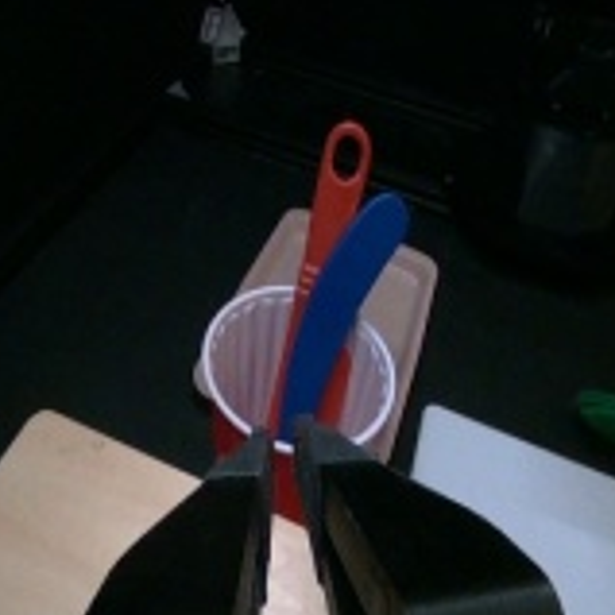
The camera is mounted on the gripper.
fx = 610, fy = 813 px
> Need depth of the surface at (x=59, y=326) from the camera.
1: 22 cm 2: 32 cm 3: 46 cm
3
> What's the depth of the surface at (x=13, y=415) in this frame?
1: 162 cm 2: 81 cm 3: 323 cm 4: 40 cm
4
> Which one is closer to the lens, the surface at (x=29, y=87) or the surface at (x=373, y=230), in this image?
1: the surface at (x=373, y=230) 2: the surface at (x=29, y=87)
1
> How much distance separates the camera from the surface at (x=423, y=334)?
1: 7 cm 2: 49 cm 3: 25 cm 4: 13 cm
2
